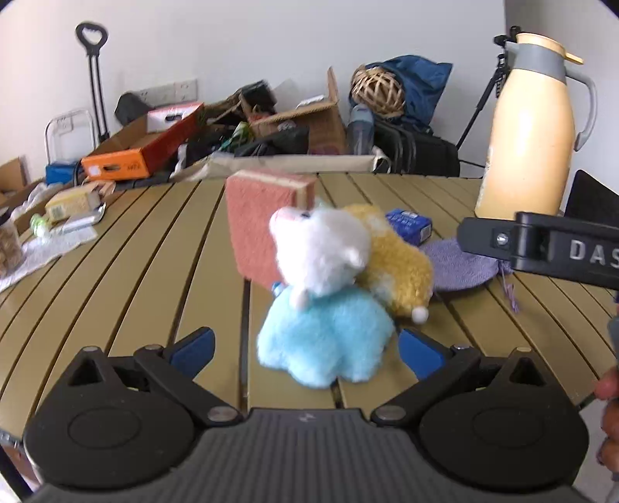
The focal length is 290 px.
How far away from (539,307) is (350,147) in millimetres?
584

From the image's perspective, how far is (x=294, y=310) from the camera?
178 millimetres

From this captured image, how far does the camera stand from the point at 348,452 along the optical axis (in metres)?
0.047

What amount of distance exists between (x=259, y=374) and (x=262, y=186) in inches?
5.29

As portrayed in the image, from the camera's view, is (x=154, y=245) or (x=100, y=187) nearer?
(x=154, y=245)

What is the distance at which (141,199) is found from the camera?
1.576 feet

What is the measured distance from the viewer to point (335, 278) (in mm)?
170

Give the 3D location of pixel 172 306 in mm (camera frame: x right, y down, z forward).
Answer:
(-122, 43, 239)

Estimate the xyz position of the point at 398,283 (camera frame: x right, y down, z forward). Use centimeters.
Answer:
(6.5, 1.8, 20.2)

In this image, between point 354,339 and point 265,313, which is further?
point 265,313

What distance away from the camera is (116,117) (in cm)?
82.6

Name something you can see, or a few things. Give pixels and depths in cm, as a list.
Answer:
- slatted table [128, 271]: 28.3 cm
- blue-and-white plush [321, 306]: 18.3 cm

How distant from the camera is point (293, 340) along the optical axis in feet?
0.548

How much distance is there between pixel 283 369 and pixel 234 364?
0.035 m

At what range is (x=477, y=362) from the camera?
0.266ft

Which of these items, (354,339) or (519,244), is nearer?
(519,244)

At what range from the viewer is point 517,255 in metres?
0.093

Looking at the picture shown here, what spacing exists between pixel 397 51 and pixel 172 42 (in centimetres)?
87.1
